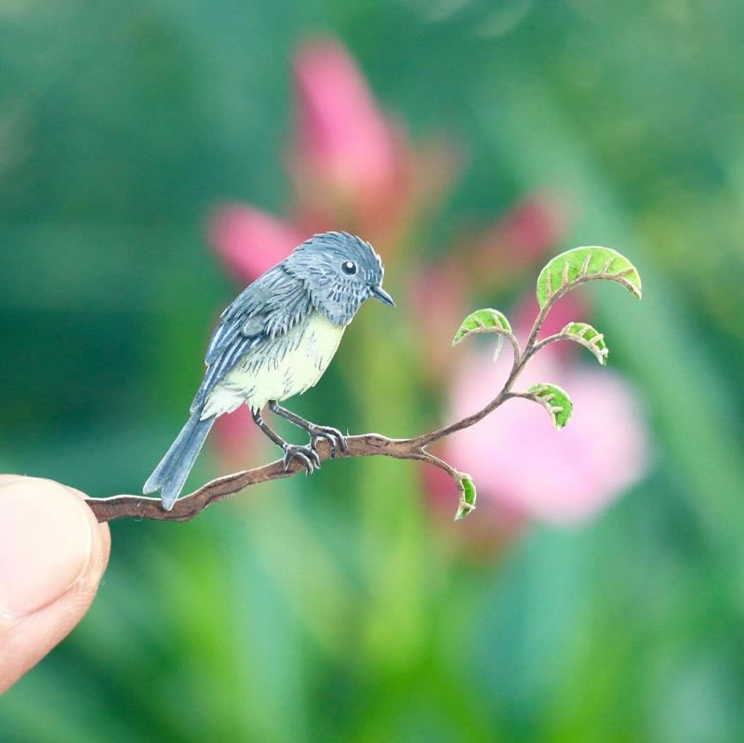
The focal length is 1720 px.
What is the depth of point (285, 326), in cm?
19.1
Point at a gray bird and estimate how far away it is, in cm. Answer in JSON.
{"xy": [278, 348], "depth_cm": 19.1}
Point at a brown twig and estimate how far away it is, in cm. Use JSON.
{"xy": [354, 448], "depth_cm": 19.1}
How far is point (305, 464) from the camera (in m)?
0.192
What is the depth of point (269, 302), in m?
0.193
